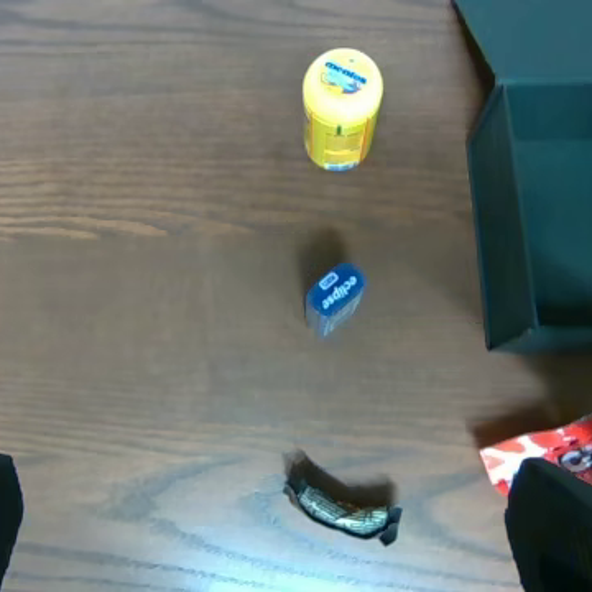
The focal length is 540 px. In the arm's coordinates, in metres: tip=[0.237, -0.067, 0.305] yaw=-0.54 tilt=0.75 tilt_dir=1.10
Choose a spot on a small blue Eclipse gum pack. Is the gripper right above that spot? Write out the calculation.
Small blue Eclipse gum pack: at (333, 296)
Where the gripper would land: (281, 462)
Gap right in the picture ≈ 0.035 m
Gap up in the picture ≈ 0.105 m
Picture right, in the arm's axes = (cos(yaw), sin(yaw)) = (cos(-0.54), sin(-0.54)) = (0.858, -0.514)
Picture up, in the arm's axes = (-sin(yaw), cos(yaw)) = (0.514, 0.858)
Move = gap right × picture right + gap up × picture up = 0.035 × (0.858, -0.514) + 0.105 × (0.514, 0.858) = (0.084, 0.072) m
Target = tip + move = (0.237, -0.067) + (0.084, 0.072) = (0.321, 0.005) m
Distance to move = √(0.084² + 0.072²) = 0.111 m
Lined up (within 0.02 m)? 0.111 ≥ 0.02, so no
